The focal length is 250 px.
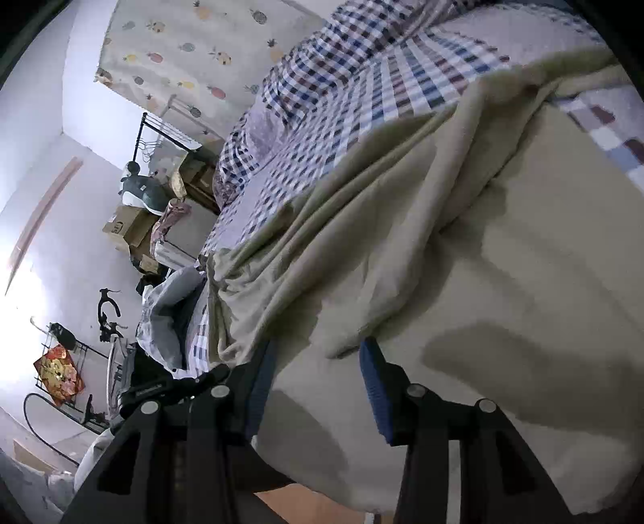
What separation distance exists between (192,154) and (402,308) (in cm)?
183.3

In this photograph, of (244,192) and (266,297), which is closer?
(266,297)

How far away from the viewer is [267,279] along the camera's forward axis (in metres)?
0.261

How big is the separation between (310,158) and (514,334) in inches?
20.38

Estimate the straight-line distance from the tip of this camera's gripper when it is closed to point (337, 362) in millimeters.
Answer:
55

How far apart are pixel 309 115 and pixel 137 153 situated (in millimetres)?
1653

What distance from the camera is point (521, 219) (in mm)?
112

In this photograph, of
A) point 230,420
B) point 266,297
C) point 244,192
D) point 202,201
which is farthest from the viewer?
point 202,201

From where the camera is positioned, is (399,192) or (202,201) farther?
(202,201)

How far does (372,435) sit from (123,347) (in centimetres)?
175.4

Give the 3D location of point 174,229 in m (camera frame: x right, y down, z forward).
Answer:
(-0.877, -0.301, 1.317)

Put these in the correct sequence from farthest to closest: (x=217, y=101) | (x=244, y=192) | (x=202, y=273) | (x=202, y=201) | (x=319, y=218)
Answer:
(x=202, y=201)
(x=217, y=101)
(x=244, y=192)
(x=202, y=273)
(x=319, y=218)

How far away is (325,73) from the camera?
2.065ft

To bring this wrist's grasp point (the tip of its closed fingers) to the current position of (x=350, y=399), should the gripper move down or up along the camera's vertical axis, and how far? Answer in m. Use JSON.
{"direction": "down", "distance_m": 0.045}

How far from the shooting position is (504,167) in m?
0.128

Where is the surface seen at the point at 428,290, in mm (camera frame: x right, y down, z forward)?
(72, 7, 150)

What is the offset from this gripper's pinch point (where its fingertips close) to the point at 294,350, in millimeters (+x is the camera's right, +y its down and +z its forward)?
(-22, 27, 85)

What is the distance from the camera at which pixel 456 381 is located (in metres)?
0.109

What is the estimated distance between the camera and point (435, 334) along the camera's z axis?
13.3 centimetres

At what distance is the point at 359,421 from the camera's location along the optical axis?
0.138 m

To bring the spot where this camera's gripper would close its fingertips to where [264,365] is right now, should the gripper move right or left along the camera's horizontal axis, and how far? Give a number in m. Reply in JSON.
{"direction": "left", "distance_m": 0.024}

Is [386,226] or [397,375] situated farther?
[386,226]

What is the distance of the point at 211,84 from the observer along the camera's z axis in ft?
3.490

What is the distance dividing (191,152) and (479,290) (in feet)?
6.177

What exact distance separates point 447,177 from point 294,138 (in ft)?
2.506

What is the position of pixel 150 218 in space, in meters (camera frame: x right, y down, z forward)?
(-1.280, -0.459, 1.544)

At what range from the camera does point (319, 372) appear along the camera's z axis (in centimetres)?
18.3
